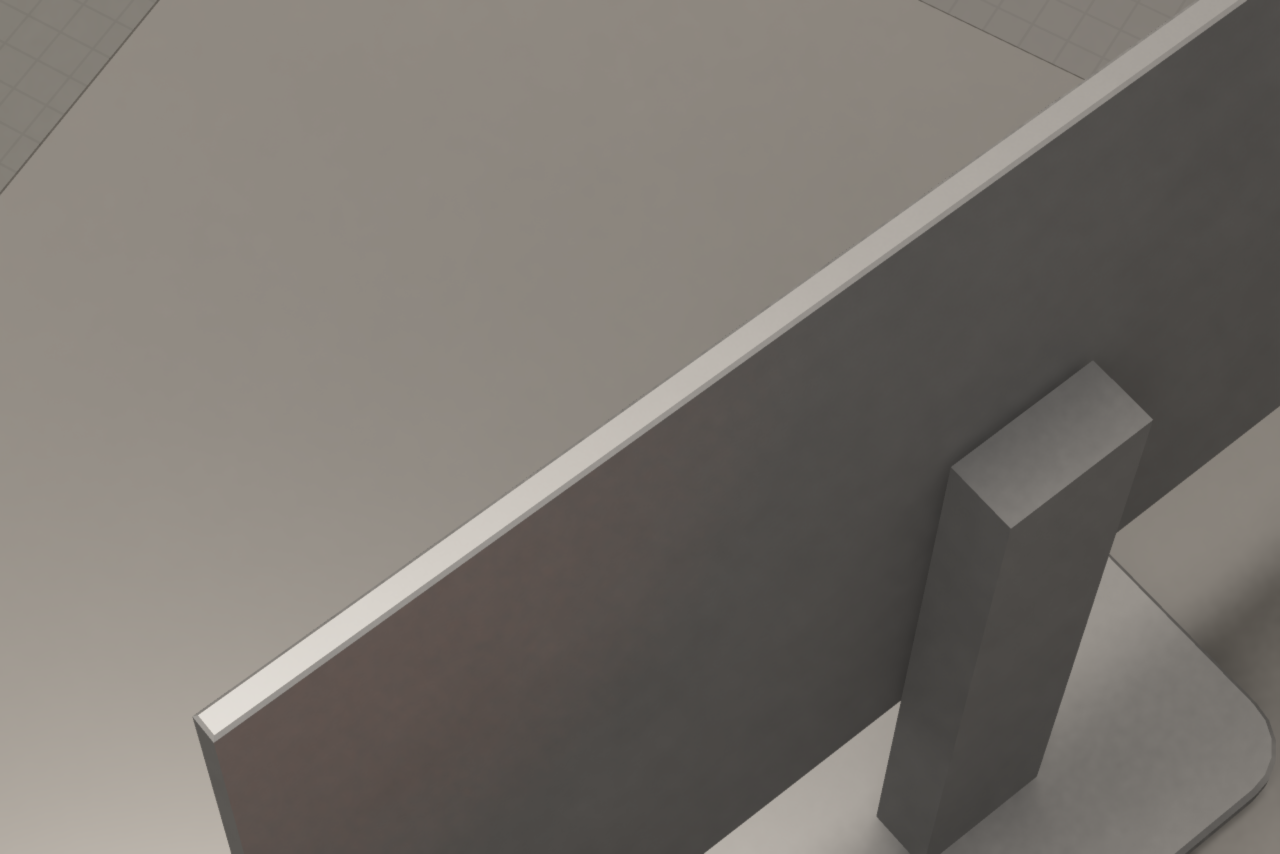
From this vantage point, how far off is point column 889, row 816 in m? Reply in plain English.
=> The z-distance from the camera to point column 889, row 816 is 1.123 meters.
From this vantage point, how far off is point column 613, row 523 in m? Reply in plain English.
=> The z-distance from the camera to point column 613, row 523 is 0.758 meters.
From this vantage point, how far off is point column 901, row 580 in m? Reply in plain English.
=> The z-distance from the camera to point column 901, row 580 is 0.951 meters.
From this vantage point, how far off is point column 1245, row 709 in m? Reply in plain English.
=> The z-distance from the camera to point column 1245, row 709 is 1.157 meters.
